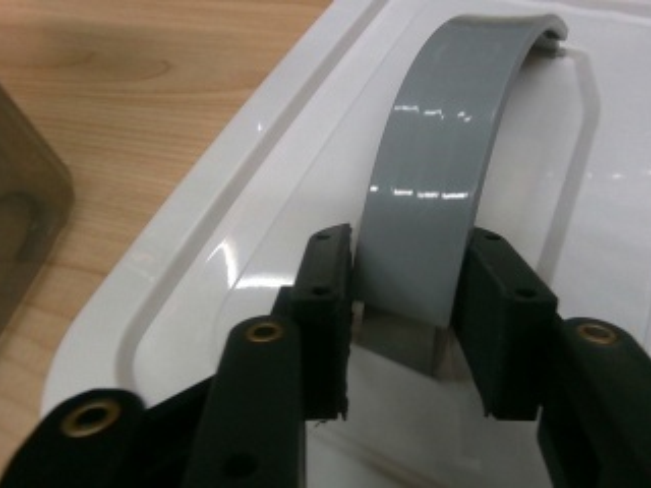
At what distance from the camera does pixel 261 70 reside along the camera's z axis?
0.185m

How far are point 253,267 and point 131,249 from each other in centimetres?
3.6

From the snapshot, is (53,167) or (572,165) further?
(53,167)

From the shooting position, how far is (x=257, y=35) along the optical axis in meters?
0.198

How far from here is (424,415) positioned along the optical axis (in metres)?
0.088

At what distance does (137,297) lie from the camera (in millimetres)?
124

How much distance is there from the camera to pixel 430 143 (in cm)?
8.7

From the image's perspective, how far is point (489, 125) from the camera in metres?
0.084

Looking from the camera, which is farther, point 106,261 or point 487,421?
point 106,261

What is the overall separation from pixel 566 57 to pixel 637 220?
7.5cm

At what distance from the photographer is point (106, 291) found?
0.413 feet

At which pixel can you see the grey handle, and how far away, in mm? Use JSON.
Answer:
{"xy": [448, 163], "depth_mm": 85}

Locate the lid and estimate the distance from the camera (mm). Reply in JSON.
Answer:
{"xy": [639, 204], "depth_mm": 124}

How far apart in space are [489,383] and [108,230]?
5.16 inches

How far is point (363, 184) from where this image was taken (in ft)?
0.476

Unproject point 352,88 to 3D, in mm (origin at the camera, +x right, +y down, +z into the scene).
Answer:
(11, -60, 170)

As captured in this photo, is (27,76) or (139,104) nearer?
(139,104)

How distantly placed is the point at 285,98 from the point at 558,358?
0.446 feet

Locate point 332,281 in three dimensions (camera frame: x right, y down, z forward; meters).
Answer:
(0.001, 0.006, 0.076)
